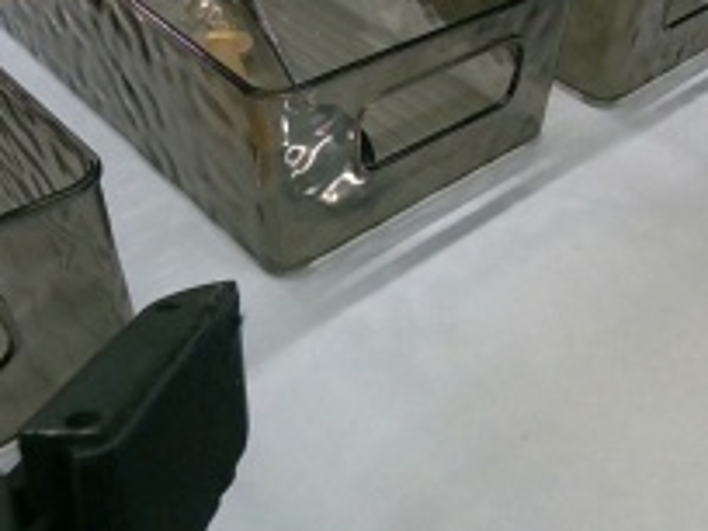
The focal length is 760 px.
The camera sees the point at (x=265, y=15) at a depth of 40.4 centimeters.
The z-distance from the camera to the point at (x=609, y=334) is 25.7 centimeters.
The point at (x=397, y=85) lies at roughly 25.1 centimeters from the camera.
The point at (x=60, y=161) lies at roughly 21.7 centimeters from the camera.
The straight-line distance between the point at (x=164, y=112) and the point at (x=60, y=161) is 7.1 centimeters.
Comparing the point at (x=147, y=91) with the point at (x=574, y=411), the object at greater depth is the point at (x=147, y=91).
The estimated distance from the point at (x=265, y=15) to the point at (x=609, y=334) is 25.3 centimeters.
The estimated depth of the point at (x=164, y=112) from the camera is 28.1 centimeters.
